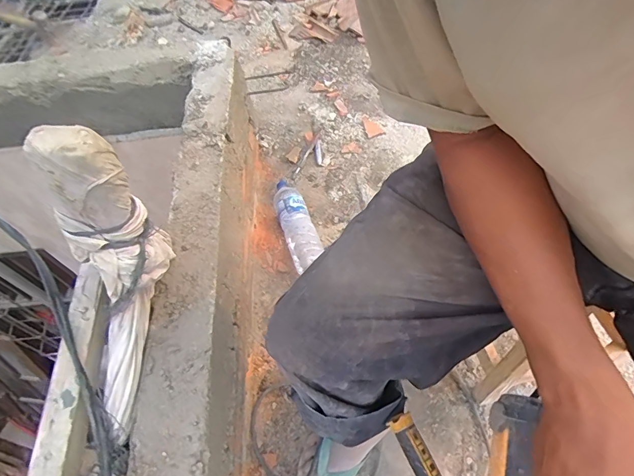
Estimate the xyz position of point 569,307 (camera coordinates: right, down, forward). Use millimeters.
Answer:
(193, 53, 292)

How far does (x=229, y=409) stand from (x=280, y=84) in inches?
49.01

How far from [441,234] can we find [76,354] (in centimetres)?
53.9

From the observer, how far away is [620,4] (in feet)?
0.55

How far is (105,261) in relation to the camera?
20.20 inches

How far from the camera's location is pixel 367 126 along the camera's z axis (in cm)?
134.2

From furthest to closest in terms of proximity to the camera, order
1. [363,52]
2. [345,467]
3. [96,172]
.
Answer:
[363,52] → [345,467] → [96,172]

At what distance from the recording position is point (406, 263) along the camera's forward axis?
1.201 feet

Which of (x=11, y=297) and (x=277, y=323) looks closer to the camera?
(x=277, y=323)

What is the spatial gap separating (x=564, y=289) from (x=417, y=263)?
0.394ft

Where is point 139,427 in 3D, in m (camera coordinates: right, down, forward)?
(-0.245, 0.262, 0.542)

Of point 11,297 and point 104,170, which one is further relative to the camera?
point 11,297

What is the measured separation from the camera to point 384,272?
367mm

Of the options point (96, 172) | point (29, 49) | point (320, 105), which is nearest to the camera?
point (96, 172)

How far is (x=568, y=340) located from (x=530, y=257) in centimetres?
6.7

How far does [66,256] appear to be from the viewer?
1612 millimetres

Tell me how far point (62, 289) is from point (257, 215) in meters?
1.31

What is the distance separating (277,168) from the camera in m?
1.25

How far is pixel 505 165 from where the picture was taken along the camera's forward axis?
0.32 meters

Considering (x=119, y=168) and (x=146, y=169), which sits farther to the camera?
(x=146, y=169)

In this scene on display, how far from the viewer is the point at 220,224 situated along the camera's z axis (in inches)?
28.71

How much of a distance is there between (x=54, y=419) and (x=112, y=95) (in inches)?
32.49

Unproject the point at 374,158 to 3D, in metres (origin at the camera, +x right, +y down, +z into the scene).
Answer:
(0.188, -0.256, 1.252)
